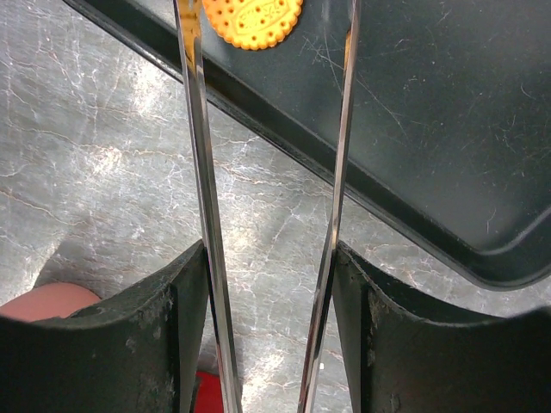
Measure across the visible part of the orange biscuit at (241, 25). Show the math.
Actual size ≈ 4.3 cm
Opposite edges: (211, 25), (295, 25)
Size in the image = 295 − 211 = 84 px
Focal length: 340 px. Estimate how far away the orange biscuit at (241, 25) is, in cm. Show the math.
Distance from the camera = focal length × actual size / size in the image = 340 × 4.3 / 84 = 17.4 cm
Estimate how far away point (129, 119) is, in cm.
19.1
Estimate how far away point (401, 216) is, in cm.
20.5
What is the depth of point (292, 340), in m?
0.258
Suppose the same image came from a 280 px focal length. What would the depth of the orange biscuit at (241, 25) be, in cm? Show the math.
Distance from the camera = focal length × actual size / size in the image = 280 × 4.3 / 84 = 14.3 cm
